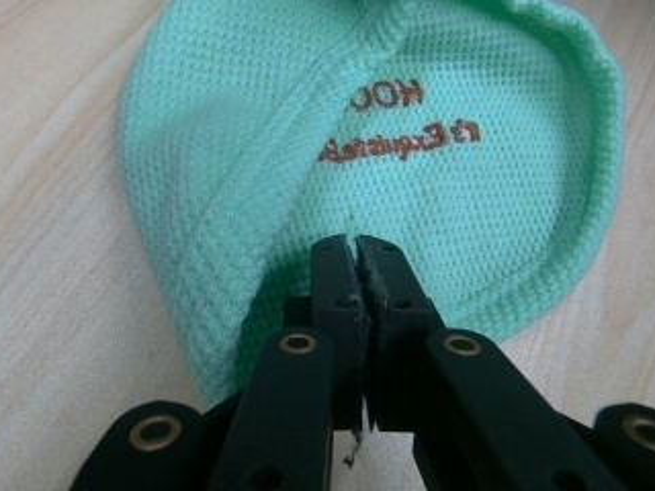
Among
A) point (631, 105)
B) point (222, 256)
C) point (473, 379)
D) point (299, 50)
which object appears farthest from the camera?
point (631, 105)

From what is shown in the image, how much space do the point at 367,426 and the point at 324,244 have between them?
0.140 ft

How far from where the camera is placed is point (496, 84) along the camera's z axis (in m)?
0.13

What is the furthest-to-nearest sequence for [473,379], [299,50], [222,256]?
[299,50] → [222,256] → [473,379]

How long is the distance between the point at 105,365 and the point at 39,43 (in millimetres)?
91

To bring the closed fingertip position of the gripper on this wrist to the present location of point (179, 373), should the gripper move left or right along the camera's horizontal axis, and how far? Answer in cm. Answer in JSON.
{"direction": "left", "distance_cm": 3.7}

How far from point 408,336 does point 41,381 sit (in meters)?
0.08

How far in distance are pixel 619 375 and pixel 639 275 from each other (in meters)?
0.03

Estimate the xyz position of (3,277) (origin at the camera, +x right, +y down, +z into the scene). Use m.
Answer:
(-0.076, 0.007, 0.101)

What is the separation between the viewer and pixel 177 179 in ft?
0.31

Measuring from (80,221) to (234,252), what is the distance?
1.83 inches

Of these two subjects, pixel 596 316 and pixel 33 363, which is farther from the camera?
pixel 596 316

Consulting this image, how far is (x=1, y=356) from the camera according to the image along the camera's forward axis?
0.10 meters

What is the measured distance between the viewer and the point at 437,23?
4.82 inches

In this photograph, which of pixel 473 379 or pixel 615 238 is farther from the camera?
pixel 615 238

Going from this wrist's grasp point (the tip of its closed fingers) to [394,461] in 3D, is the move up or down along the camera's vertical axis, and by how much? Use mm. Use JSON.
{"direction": "down", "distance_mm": 42}

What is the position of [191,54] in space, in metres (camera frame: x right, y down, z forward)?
(-0.033, -0.047, 0.107)

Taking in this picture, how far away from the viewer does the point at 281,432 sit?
2.07 inches

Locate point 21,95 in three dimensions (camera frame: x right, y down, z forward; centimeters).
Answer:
(-8.1, -4.0, 11.5)

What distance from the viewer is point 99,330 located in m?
0.10

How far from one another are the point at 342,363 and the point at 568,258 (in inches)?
2.71

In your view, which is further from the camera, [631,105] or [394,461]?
[631,105]

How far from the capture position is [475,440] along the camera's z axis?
0.05 m

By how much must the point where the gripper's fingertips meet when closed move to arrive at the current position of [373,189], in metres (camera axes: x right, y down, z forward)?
(0.005, -0.021, -0.007)

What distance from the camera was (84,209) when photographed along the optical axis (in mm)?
109

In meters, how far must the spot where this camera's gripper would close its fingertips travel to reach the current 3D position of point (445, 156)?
0.04

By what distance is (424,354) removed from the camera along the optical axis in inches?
2.74
